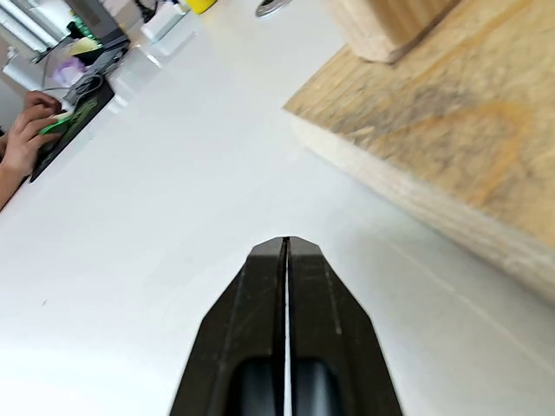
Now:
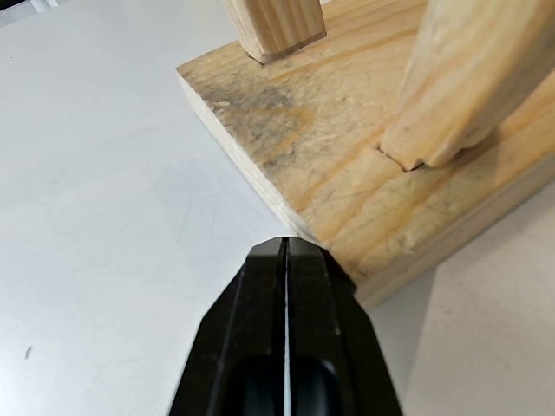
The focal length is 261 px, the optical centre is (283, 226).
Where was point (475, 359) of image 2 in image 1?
out of view
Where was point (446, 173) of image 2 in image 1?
out of view
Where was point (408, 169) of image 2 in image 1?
out of view
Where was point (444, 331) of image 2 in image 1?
out of view
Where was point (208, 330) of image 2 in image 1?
on the gripper
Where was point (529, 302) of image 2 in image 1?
out of view
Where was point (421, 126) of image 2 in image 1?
out of view
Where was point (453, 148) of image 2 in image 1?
out of view
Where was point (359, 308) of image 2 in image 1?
on the gripper
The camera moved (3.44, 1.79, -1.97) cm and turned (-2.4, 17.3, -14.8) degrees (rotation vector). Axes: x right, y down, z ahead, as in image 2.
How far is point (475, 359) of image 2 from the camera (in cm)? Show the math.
Match in image 1: out of view, so can't triangulate
Depth ≈ 7.7 cm
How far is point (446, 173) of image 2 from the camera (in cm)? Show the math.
Match in image 1: out of view, so can't triangulate
Depth ≈ 8.4 cm
